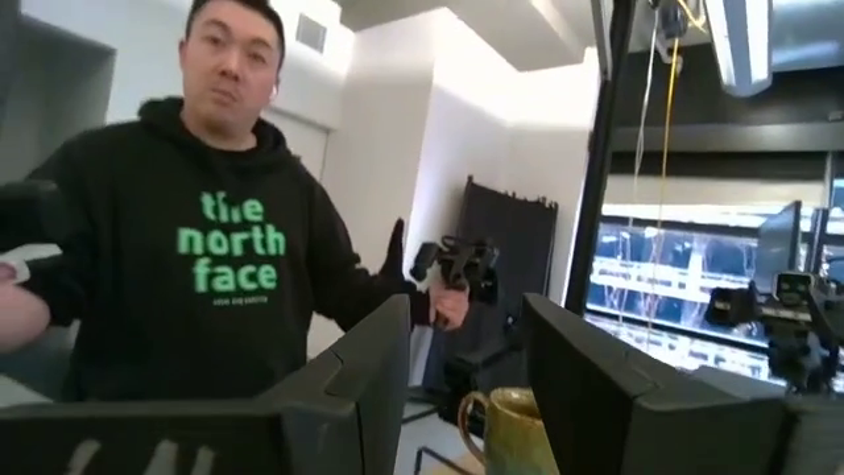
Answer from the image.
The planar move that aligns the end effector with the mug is 8.4 centimeters to the right and 31.9 centimeters down.
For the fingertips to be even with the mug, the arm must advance 25.0 centimeters.
